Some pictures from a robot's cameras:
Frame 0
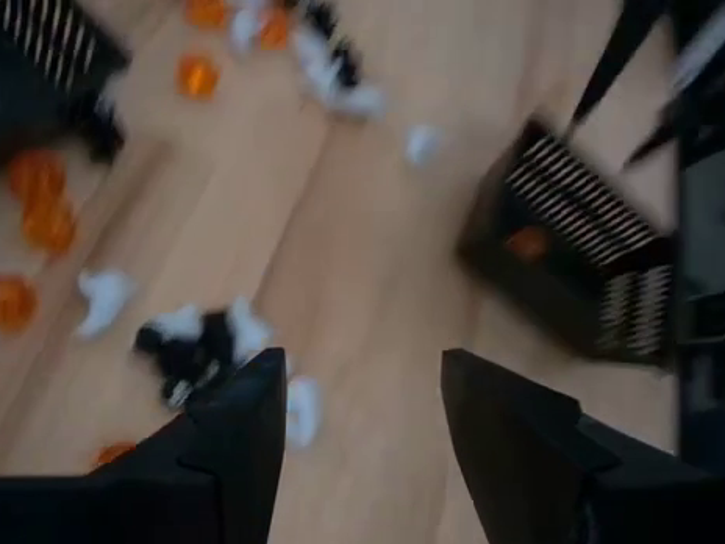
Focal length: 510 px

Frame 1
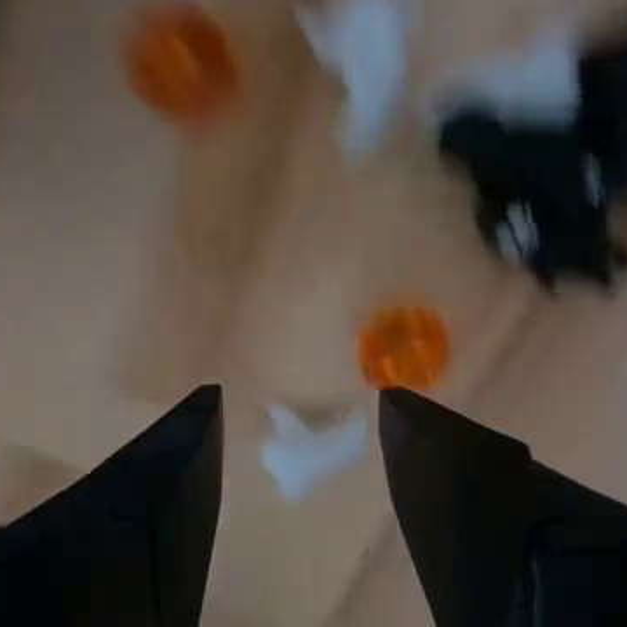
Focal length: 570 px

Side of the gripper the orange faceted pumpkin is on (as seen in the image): left
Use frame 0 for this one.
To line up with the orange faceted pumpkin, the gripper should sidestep left.
